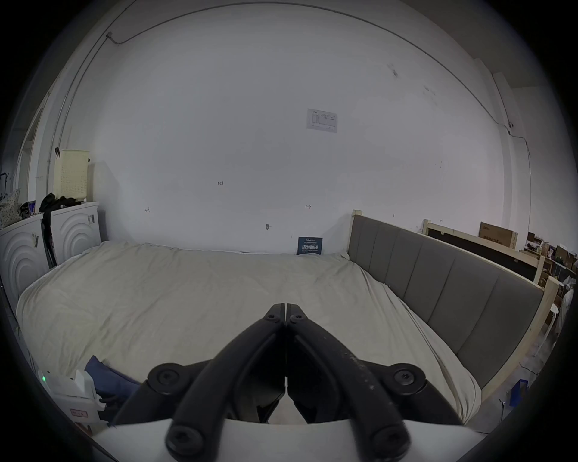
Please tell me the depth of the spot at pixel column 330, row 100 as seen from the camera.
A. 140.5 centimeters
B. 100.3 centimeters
B

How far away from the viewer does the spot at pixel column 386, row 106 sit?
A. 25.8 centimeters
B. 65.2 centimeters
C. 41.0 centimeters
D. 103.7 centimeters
D

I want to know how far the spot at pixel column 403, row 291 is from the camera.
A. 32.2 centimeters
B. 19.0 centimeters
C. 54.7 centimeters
C

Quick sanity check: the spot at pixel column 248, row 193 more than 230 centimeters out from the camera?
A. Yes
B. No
B

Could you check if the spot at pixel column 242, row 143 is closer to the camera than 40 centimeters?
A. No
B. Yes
A

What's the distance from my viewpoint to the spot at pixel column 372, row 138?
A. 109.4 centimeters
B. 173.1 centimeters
A

